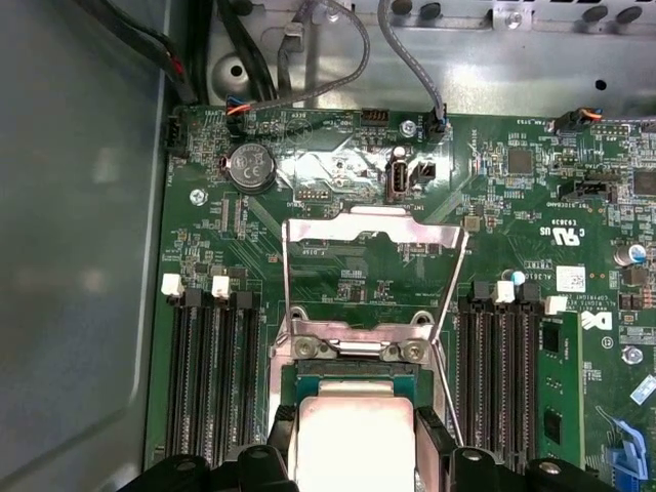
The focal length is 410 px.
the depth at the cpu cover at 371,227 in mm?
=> Estimated at 132 mm.
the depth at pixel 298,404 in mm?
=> Estimated at 153 mm.
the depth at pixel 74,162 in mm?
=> Estimated at 124 mm.
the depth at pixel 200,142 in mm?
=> Estimated at 187 mm.
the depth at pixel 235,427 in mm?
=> Estimated at 172 mm.
